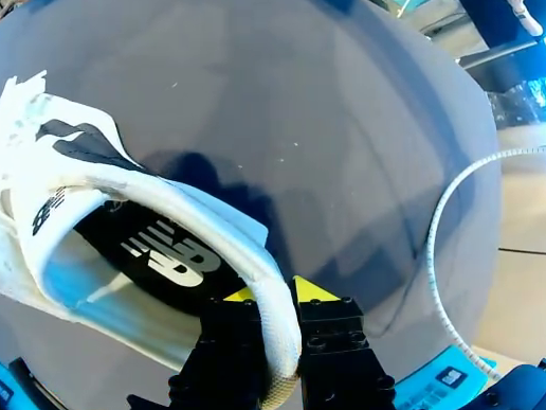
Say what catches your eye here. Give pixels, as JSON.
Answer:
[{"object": "dark insole", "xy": [162, 253]}]

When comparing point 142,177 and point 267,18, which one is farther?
point 267,18

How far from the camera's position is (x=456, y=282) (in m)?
0.284

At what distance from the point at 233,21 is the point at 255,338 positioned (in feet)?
0.829

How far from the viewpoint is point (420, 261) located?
0.243 m

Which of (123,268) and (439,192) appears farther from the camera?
(439,192)

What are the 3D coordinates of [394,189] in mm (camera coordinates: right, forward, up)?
(135, 223, 16)

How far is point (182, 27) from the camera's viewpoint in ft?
0.499

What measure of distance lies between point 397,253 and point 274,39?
0.884 ft

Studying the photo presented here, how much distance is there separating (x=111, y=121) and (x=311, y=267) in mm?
213

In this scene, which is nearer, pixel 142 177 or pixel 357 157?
pixel 142 177

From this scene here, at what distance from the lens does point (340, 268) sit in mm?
204

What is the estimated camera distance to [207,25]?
0.523 ft

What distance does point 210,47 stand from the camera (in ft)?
0.532

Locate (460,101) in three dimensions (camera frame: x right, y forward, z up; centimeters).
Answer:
(37.4, 29.1, 20.1)

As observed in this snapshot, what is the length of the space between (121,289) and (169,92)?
6.40 inches

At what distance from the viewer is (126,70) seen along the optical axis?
141 mm

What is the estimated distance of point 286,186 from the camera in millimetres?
186
